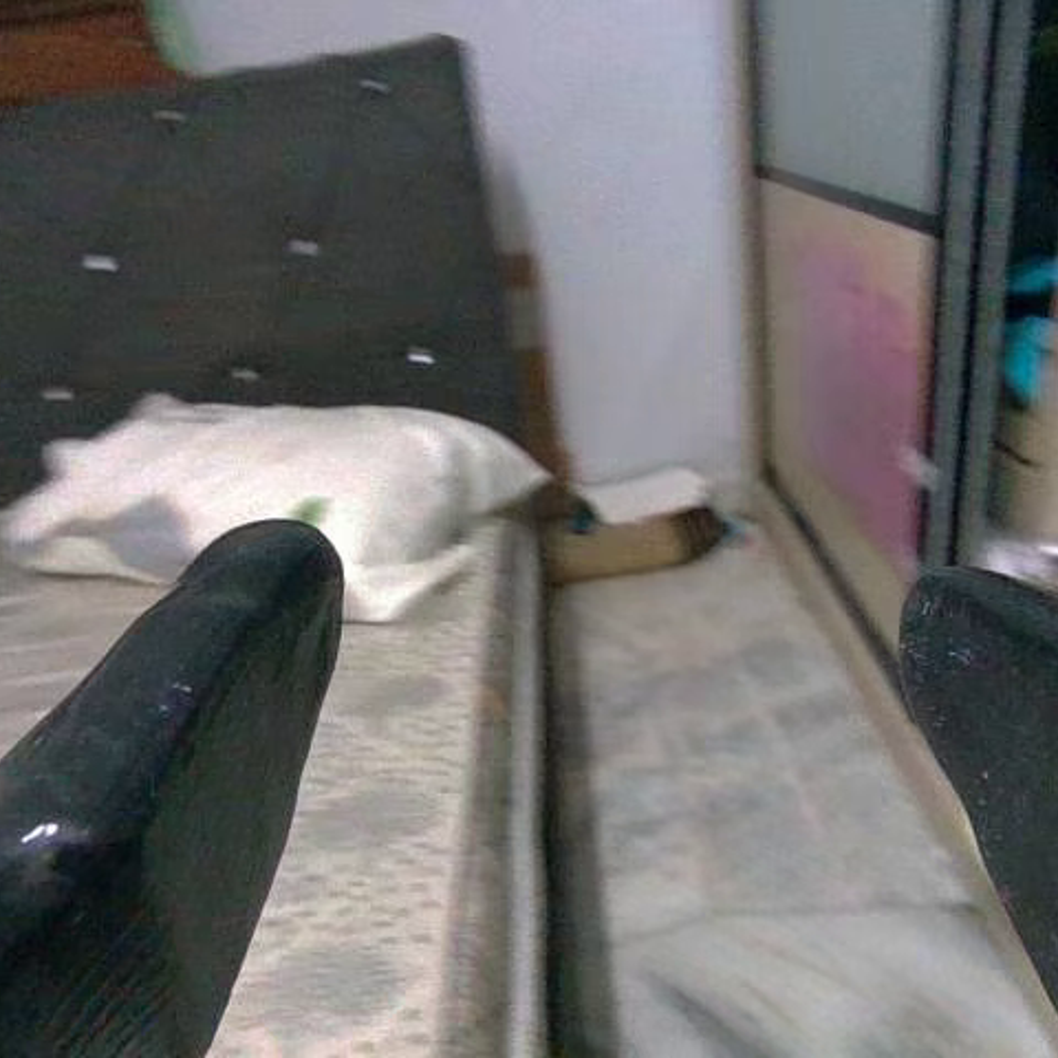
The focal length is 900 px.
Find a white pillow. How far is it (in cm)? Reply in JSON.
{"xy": [281, 497], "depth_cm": 96.9}
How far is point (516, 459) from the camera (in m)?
1.125
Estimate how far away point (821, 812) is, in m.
1.116
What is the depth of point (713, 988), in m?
0.925
